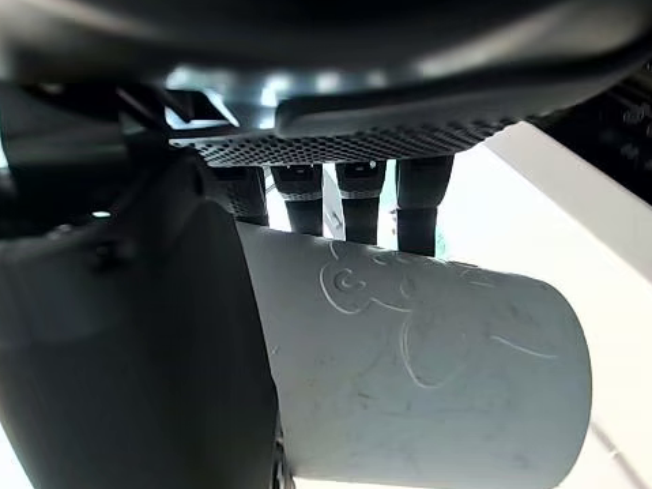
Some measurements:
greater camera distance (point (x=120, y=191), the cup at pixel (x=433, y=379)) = cup at pixel (x=433, y=379)
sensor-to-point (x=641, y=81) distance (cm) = 37
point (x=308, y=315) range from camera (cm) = 9
